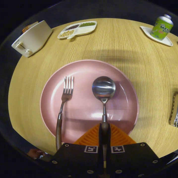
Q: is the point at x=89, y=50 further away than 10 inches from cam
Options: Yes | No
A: No
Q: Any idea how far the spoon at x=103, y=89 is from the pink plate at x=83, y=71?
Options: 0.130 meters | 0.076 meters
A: 0.076 meters
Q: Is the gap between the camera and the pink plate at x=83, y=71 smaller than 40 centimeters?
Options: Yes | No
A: Yes
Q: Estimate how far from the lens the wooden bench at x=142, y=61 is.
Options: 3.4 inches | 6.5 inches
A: 6.5 inches
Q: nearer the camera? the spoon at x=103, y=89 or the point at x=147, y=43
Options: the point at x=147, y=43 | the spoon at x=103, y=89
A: the spoon at x=103, y=89
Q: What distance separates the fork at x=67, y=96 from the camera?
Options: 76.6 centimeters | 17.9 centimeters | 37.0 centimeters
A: 17.9 centimeters
